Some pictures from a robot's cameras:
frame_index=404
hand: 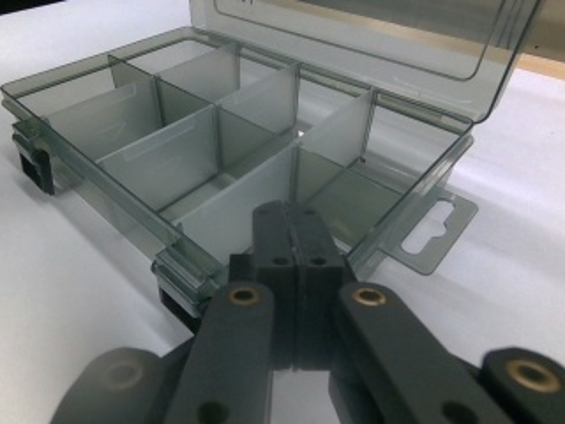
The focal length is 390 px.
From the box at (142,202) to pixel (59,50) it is 29.8 centimeters.
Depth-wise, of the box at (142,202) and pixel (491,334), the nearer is the box at (142,202).
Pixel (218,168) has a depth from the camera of 19.8 centimeters.
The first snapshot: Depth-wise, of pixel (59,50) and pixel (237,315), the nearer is pixel (237,315).
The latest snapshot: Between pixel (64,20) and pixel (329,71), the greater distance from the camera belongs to pixel (64,20).
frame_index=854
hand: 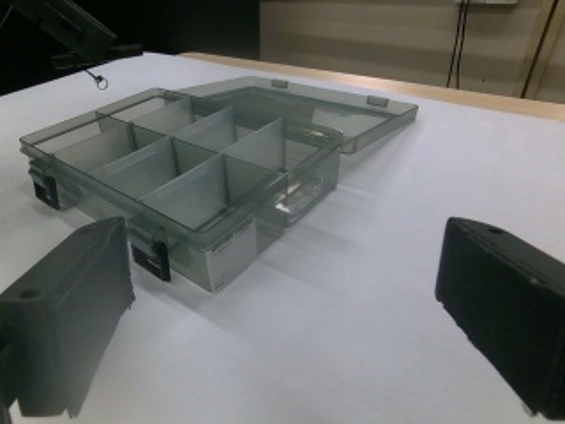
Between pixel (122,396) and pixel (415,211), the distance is 19.2 centimeters.
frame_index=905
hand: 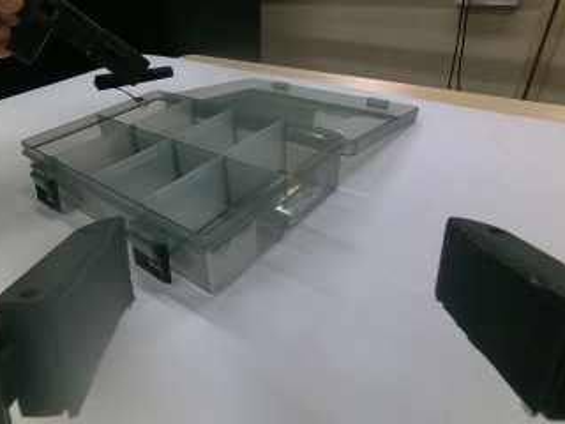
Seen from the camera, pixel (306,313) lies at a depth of 18.4 centimeters.
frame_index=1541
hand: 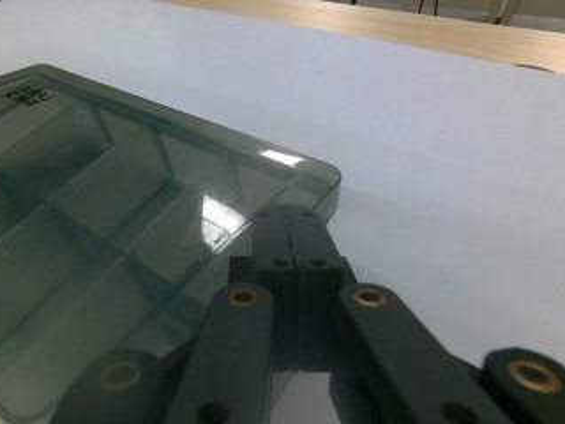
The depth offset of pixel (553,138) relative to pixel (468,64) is -5.3 centimeters.
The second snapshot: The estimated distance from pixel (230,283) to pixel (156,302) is 3.9 centimeters.
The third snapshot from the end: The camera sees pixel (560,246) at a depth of 21.9 centimeters.
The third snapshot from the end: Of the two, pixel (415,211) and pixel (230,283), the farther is pixel (415,211).
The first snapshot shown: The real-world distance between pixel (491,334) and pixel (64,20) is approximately 47.3 centimeters.
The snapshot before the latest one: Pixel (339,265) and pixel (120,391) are 12.2 centimeters apart.
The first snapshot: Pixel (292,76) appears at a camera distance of 21.4 centimeters.
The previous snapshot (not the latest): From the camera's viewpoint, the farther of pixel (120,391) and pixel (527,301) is pixel (120,391).
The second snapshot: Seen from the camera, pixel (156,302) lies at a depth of 18.9 centimeters.
